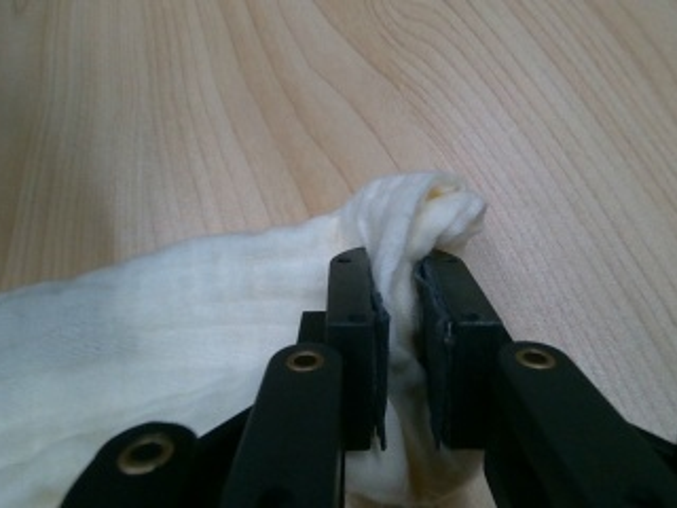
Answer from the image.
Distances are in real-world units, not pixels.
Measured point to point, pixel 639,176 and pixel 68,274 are 16.4 cm apart.
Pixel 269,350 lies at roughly 9.5 cm from the camera.
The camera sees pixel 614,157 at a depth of 12.8 cm.
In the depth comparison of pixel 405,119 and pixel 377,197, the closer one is pixel 377,197.
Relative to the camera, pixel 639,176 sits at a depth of 12.5 cm.
